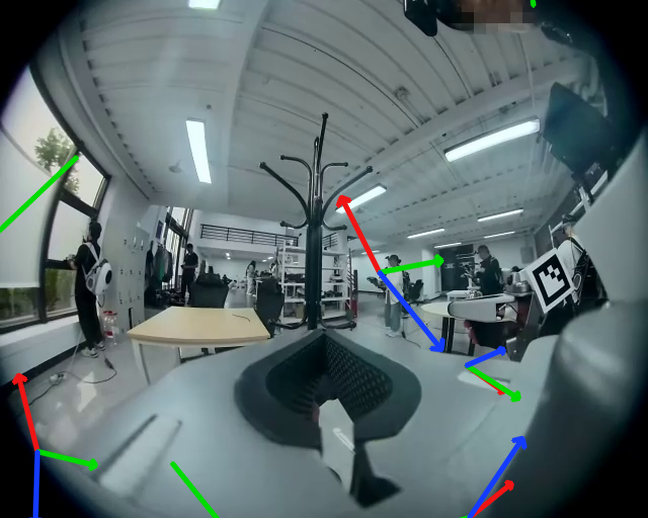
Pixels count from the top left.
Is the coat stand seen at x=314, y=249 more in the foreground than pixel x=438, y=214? Yes.
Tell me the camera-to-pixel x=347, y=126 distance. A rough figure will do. ~1.5 m.
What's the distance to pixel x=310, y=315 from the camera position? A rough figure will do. ~0.4 m.
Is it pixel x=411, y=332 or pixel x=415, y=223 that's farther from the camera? Pixel x=415, y=223.
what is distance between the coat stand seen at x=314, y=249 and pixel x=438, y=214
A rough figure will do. ~4.7 m.
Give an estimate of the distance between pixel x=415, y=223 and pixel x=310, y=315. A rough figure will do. ~5.1 m.
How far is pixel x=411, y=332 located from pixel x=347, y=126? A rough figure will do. ~3.7 m.
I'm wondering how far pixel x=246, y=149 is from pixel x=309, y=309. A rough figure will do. ~2.3 m.
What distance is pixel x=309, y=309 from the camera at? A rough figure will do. ~0.4 m.
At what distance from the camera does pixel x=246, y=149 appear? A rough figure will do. ~1.8 m.
